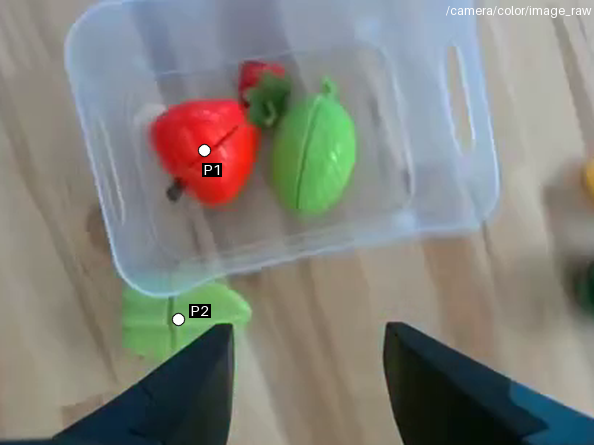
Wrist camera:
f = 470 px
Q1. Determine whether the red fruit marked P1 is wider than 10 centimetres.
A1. no

